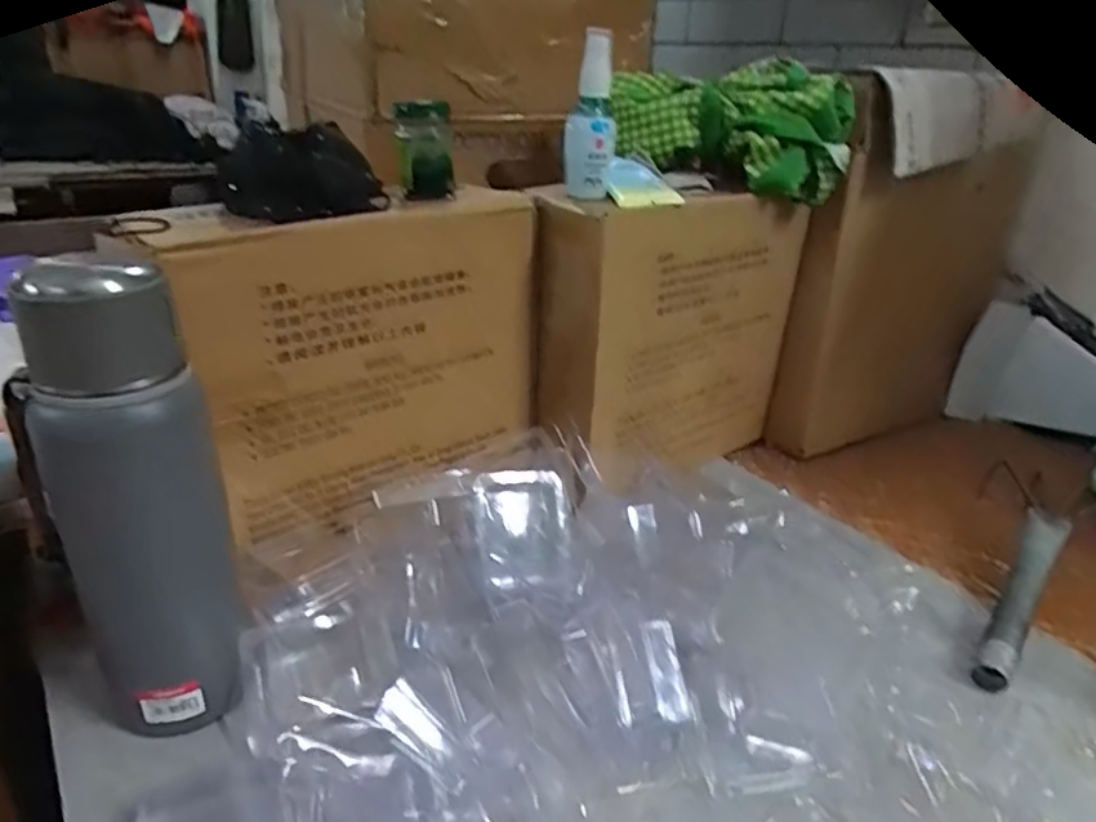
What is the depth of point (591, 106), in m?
0.534
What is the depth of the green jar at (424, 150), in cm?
53.5
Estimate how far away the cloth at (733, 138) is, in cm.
65.1
